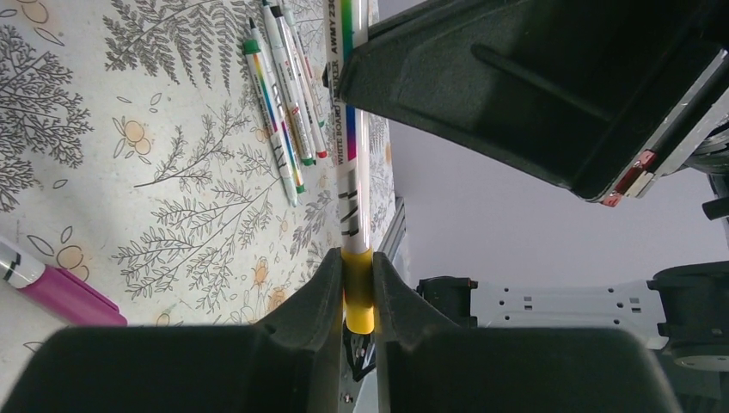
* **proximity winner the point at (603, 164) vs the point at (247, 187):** The point at (603, 164).
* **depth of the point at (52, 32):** 0.135 metres.
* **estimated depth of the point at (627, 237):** 0.697 metres.
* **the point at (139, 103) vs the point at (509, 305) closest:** The point at (139, 103).
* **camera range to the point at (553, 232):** 0.733 metres.
